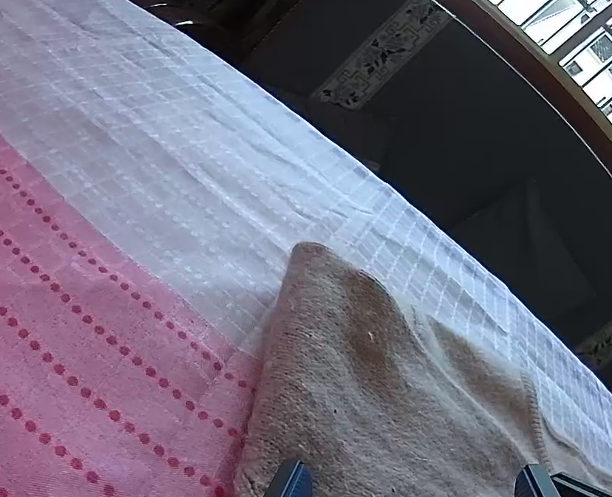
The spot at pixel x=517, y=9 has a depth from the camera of 125.3 cm.
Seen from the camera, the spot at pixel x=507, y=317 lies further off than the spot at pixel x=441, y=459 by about 20.4 cm.
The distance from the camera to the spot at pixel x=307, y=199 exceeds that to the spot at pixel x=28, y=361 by 16.7 cm.
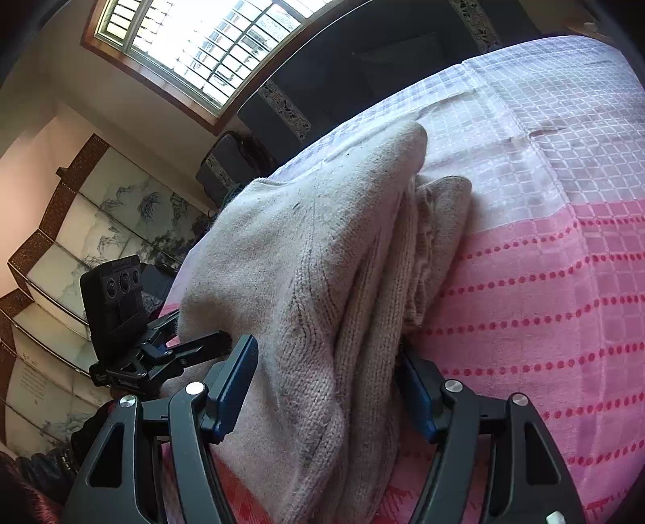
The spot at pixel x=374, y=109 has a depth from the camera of 30.1 cm.
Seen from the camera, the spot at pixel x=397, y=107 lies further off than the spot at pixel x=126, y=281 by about 6.8 cm.
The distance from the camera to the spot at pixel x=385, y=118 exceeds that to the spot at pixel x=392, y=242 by 15.1 cm.
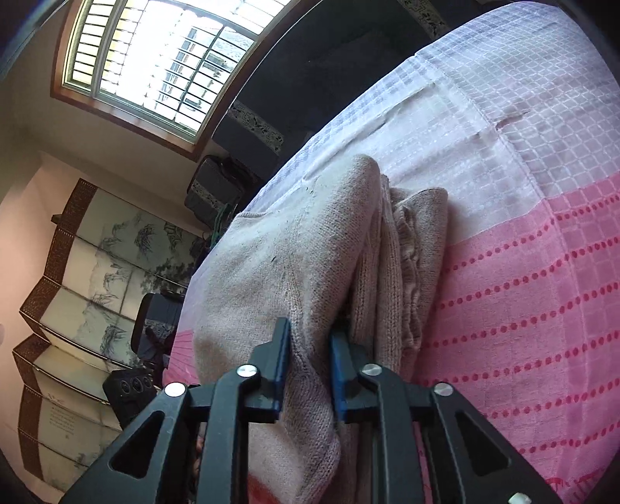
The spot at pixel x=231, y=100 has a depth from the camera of 110.2 cm.
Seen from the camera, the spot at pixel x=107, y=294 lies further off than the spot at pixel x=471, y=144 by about 134.7 cm.
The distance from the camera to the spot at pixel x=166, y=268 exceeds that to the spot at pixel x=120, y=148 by 54.0 cm.
